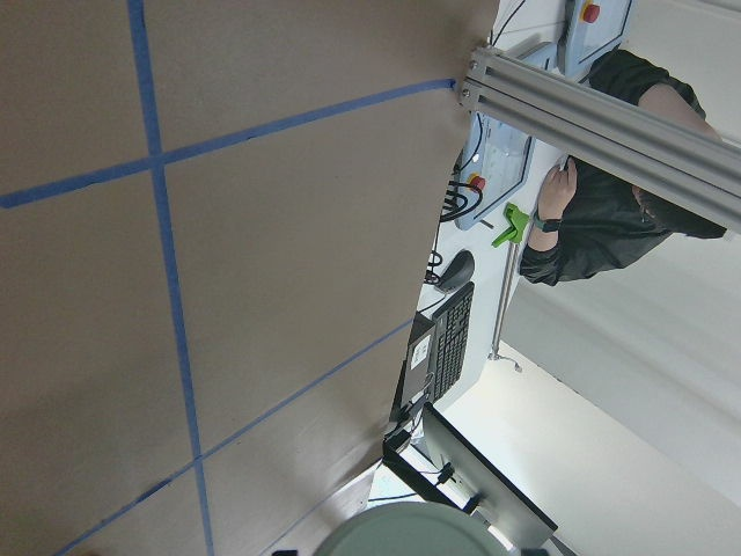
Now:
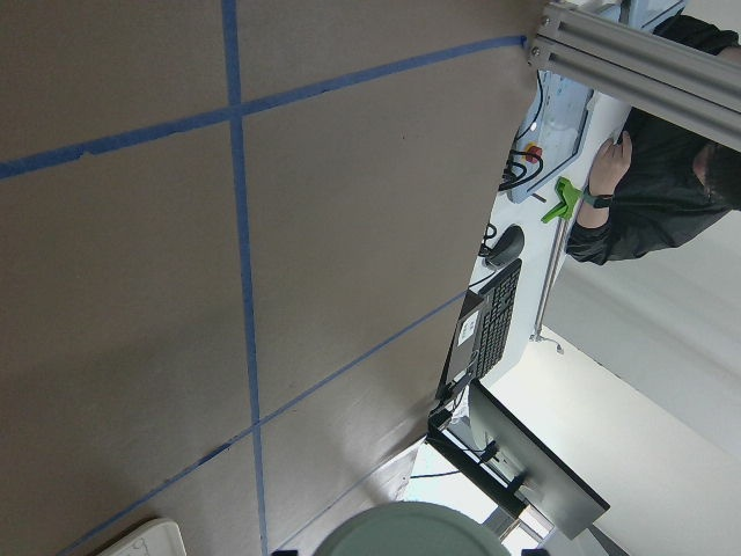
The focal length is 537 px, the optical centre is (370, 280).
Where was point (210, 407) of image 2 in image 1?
[146, 445]
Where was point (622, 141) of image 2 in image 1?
[568, 168]
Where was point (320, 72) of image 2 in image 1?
[244, 120]
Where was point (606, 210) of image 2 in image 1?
[555, 233]
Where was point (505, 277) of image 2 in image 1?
[458, 300]
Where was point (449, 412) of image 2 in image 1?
[409, 433]
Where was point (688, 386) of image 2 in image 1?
[644, 400]
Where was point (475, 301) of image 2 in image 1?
[425, 326]
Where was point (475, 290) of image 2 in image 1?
[427, 314]
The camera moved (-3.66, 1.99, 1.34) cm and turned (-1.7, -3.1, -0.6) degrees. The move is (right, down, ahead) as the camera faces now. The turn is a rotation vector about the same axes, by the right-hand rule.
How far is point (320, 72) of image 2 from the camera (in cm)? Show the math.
In image 1: (244, 120)
Lens distortion: small
Corrected for the turn = (244, 120) rotated by (1.7, 3.1, 0.6) degrees = (275, 103)
Disparity in x = 275 − 320 = -45 px
Pixels from centre = 275 − 370 = -95 px
Depth = (focal length × move right − pixels from centre × move ahead) ÷ disparity = (537 × (-3.66) − (-95) × 1.34) ÷ (-45) = (-1965.42 − (-127.3)) ÷ (-45) = -1838.12 ÷ (-45) = 40.8 cm
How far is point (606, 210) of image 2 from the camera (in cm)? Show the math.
In image 1: (555, 233)
Lens distortion: small
Corrected for the turn = (555, 233) rotated by (1.7, 3.1, 0.6) degrees = (589, 218)
Disparity in x = 589 − 606 = -17 px
Pixels from centre = 589 − 370 = 219 px
Depth = (focal length × move right − pixels from centre × move ahead) ÷ disparity = (537 × (-3.66) − 219 × 1.34) ÷ (-17) = (-1965.42 − 293.46) ÷ (-17) = -2258.88 ÷ (-17) = 132.9 cm
